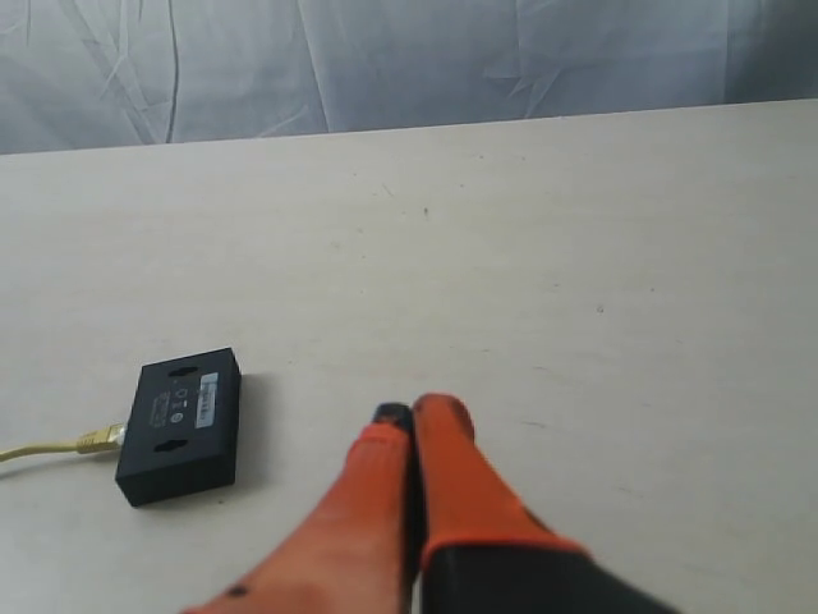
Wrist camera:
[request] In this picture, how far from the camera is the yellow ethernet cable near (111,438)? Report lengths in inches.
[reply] 13.8 inches.
